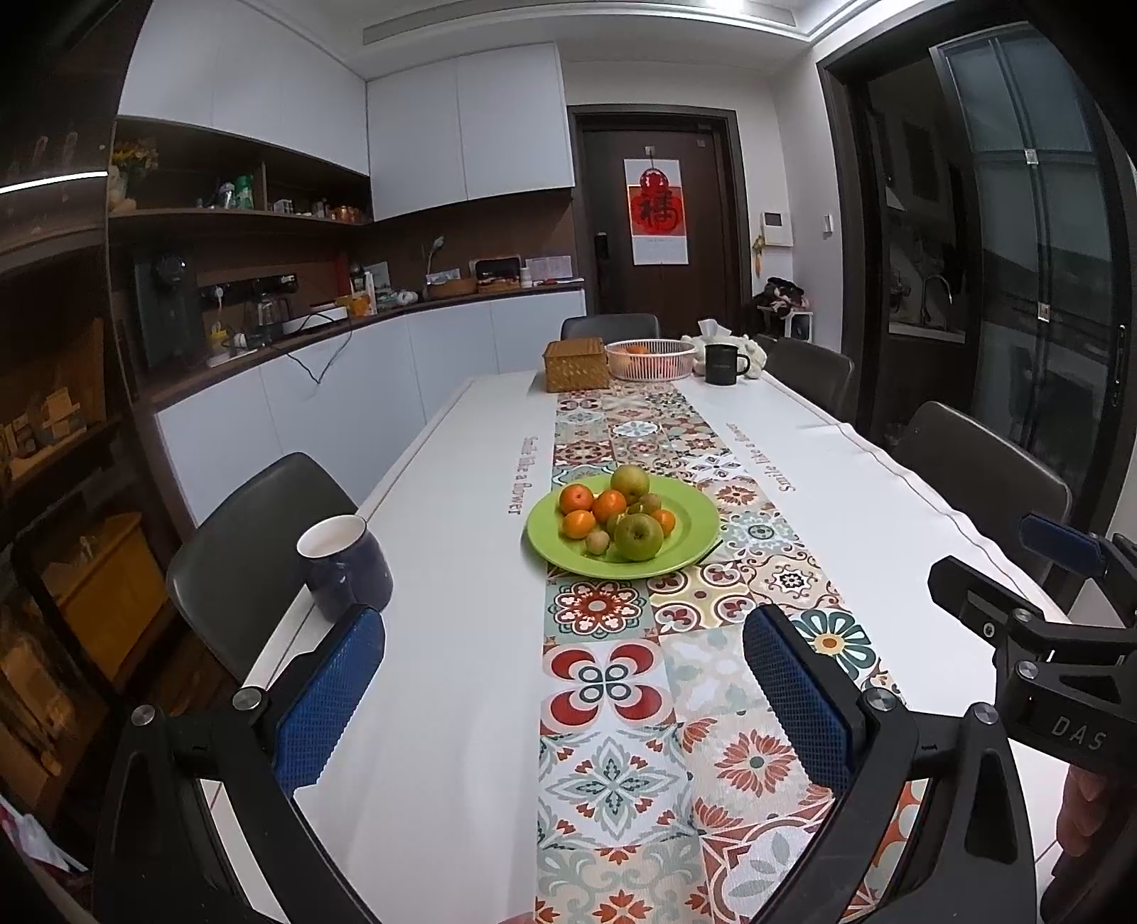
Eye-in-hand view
| the green apple near (x=637, y=537) real width | 4.7cm |
| sensor-to-dark blue glazed ceramic mug distance | 36.9cm |
| camera-to-green apple near (x=637, y=537) distance | 42.5cm |
| the patterned tile-print table runner camera depth | 21.7cm |
| depth reading for the woven rectangular wicker box | 105.2cm |
